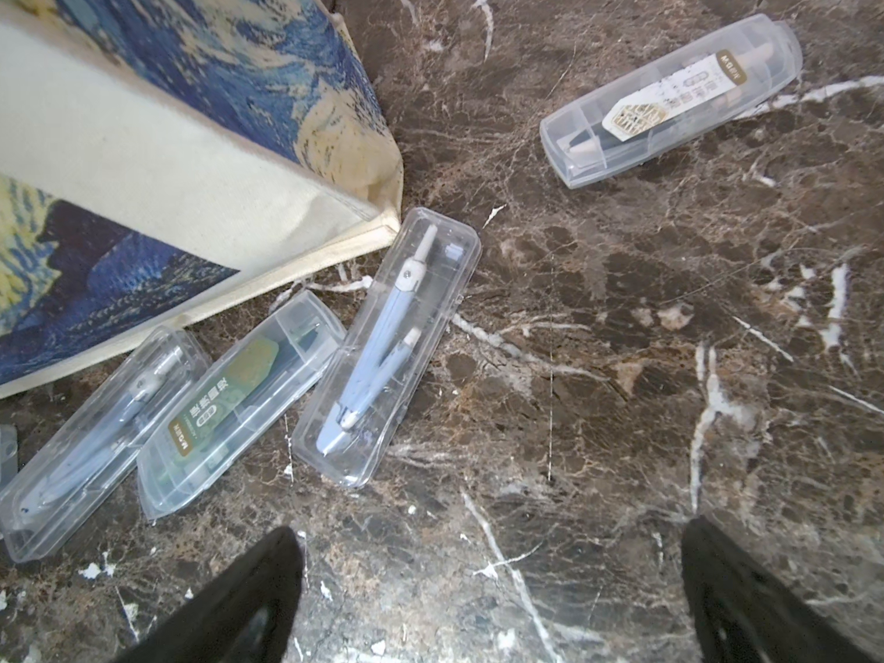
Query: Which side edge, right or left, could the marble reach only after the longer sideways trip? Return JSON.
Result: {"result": "left"}
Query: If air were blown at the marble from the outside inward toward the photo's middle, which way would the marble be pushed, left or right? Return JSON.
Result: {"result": "left"}
